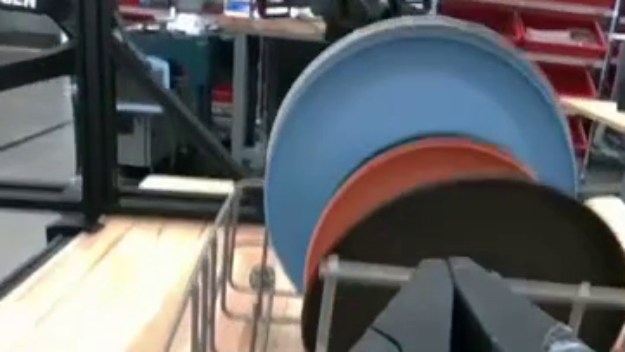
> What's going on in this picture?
A robot's gripper is close to a metal wire rack holding several round plates on a wooden surface, with a cluttered workshop in the background.
> Tell me the distance from the camera to the black plate at [483, 241].
It's about 294 millimeters away.
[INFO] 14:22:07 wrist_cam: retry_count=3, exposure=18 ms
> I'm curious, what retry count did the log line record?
The log line recorded a retry count of 3.
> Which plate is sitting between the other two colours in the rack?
The orange plate is between the blue plate and the black one.
